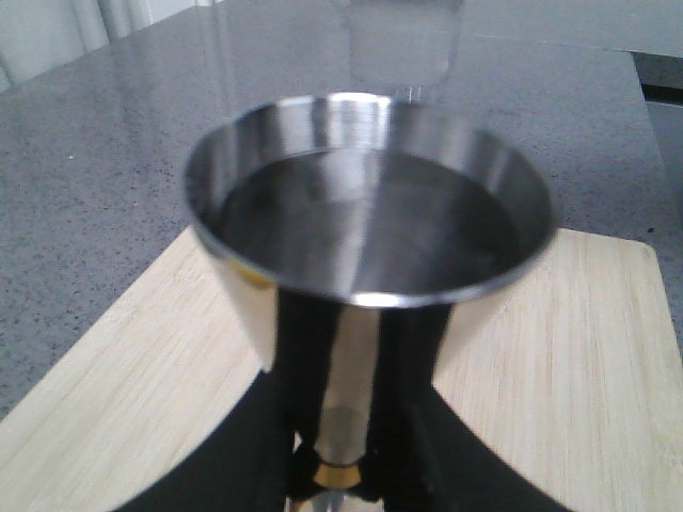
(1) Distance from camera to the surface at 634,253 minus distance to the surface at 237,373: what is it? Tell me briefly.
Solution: Something like 7.5 centimeters.
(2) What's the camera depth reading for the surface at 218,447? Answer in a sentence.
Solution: It's roughly 7.1 centimeters from the lens.
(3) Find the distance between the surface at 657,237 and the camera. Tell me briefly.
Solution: Roughly 36.1 centimeters.
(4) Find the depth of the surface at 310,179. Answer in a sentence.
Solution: The camera is 10.1 centimeters from the surface at 310,179.
